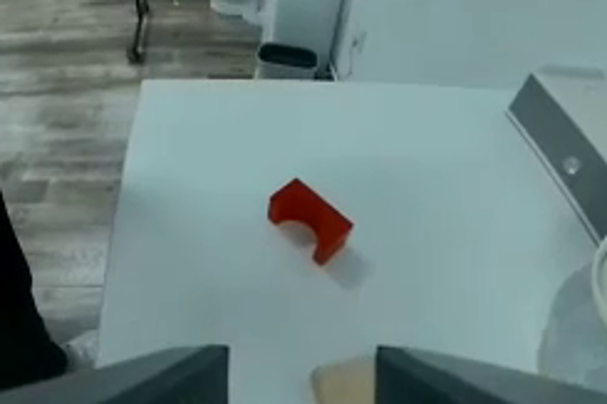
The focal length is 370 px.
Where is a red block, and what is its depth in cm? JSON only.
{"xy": [308, 216], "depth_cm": 29.3}
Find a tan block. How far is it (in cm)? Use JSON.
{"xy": [345, 390], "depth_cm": 19.7}
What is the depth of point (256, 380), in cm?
21.9
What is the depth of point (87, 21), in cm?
183.5
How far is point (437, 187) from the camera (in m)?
0.352
